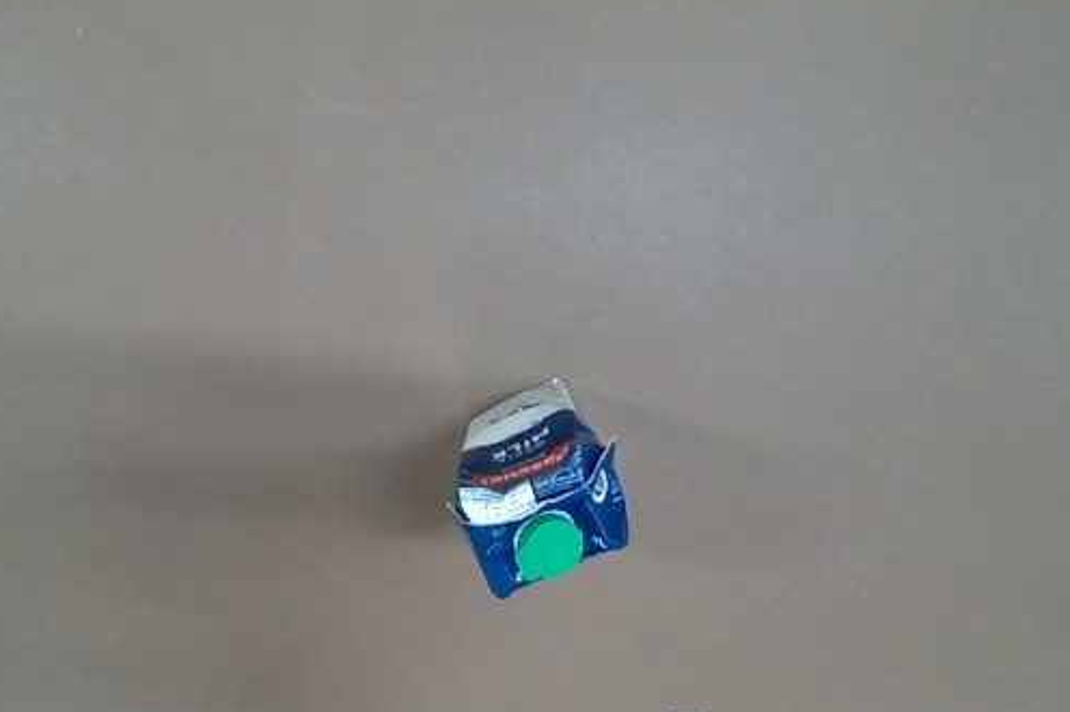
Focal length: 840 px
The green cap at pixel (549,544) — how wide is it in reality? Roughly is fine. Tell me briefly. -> The span of the green cap at pixel (549,544) from edge to edge is 3cm.
